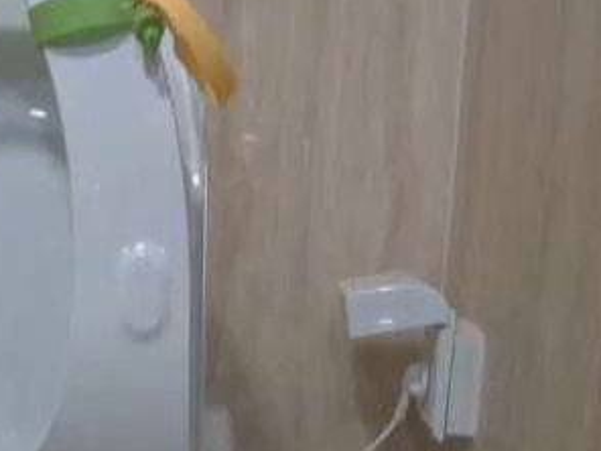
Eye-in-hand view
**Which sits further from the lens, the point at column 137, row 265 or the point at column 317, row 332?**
My answer is the point at column 317, row 332.

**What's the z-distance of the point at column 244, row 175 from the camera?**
Approximately 0.838 meters.

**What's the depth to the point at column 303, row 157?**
I'd estimate 0.842 meters.

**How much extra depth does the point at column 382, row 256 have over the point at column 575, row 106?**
About 0.280 meters further away.

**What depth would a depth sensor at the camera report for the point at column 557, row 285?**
0.578 meters, roughly.

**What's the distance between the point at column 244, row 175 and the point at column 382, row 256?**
Around 0.194 meters, point to point.

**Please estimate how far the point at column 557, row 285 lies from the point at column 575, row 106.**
They're about 0.116 meters apart.

